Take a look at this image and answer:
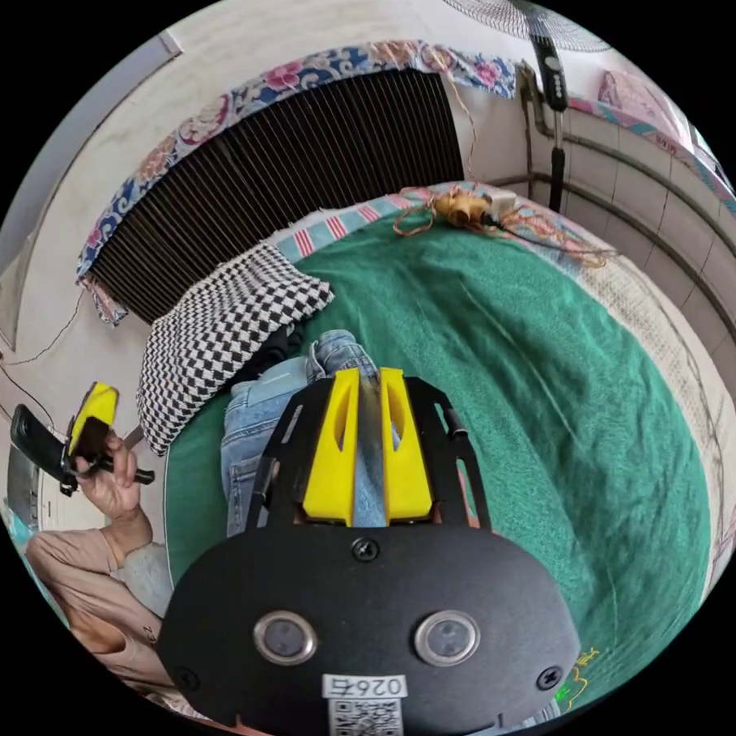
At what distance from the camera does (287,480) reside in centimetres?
6.5

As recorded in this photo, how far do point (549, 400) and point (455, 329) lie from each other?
0.180m

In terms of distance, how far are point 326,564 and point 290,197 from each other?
88.2 cm

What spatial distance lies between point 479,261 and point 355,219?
42.6 centimetres

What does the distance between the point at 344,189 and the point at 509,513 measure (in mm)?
934

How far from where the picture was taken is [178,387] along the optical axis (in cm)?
38.1

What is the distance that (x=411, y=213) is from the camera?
52.8 cm

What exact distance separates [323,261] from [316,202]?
32.0cm

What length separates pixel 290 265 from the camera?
474 mm

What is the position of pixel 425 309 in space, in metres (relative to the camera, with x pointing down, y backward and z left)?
(-0.104, -0.390, -0.102)

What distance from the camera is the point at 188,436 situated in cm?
40.6

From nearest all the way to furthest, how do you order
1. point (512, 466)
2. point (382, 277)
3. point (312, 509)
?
point (312, 509) → point (512, 466) → point (382, 277)

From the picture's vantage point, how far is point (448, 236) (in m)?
0.442

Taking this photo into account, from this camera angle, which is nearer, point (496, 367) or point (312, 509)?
point (312, 509)

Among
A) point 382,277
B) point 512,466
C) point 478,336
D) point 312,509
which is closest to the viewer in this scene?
point 312,509

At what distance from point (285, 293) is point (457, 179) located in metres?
0.817

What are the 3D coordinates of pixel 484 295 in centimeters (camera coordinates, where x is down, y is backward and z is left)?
(-12.5, -34.7, -19.7)

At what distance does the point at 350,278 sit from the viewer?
0.483 metres

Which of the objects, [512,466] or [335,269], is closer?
[512,466]

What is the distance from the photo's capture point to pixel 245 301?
15.95 inches

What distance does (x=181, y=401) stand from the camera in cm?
37.9

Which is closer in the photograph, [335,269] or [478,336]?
[478,336]

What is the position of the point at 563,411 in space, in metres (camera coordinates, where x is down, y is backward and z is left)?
(0.055, -0.231, -0.261)
